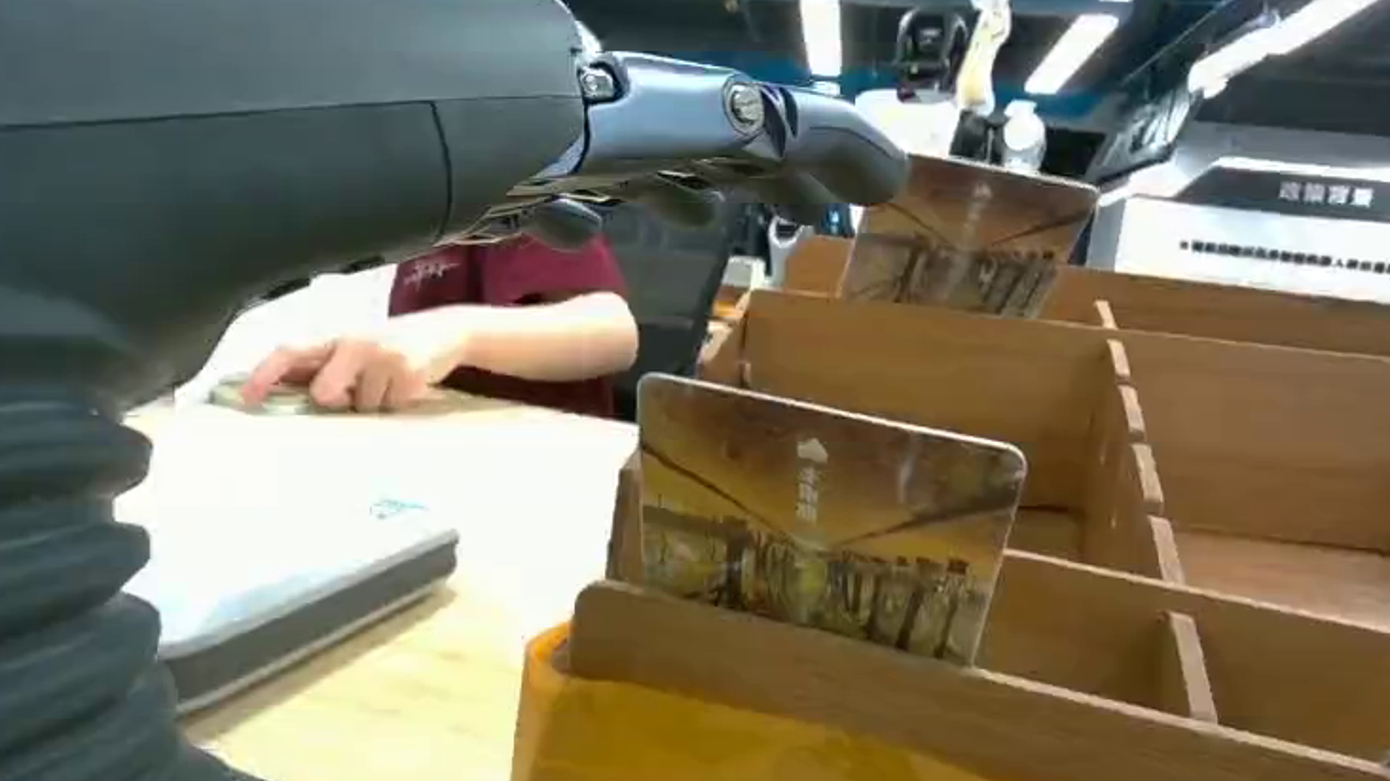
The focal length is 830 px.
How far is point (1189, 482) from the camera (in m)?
0.247
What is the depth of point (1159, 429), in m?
0.243
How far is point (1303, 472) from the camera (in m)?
0.240
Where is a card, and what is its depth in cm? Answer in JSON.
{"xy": [958, 247], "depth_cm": 23.1}
